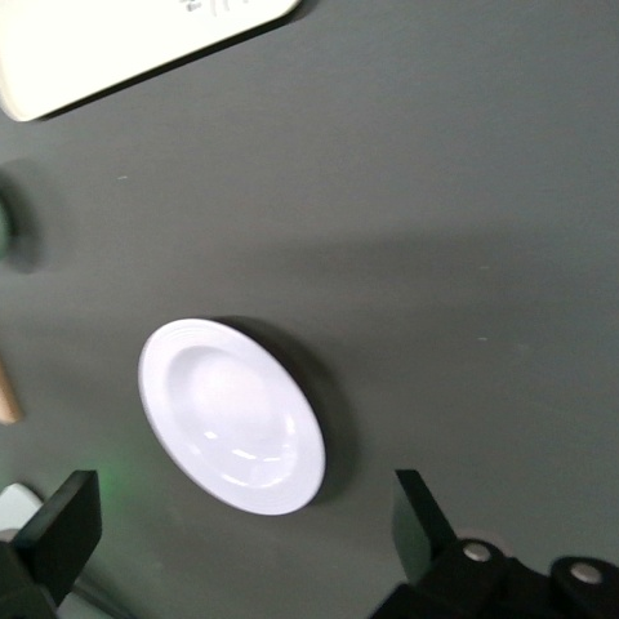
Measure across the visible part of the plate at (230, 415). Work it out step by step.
Real size ≈ 22.1 cm
Edge pixels: (150, 336), (313, 498)
Size in the image = √((313 − 150)² + (498 − 336)²) = 230 px
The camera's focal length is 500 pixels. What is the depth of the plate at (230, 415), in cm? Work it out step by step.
Distance = focal length × real size / size in the image = 500 × 22.1 / 230 = 48.0 cm
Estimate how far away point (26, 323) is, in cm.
69.6
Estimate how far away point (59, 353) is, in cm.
67.9
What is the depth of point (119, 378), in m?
0.621
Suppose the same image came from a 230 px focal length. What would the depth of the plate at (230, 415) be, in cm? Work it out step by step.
Distance = focal length × real size / size in the image = 230 × 22.1 / 230 = 22.1 cm
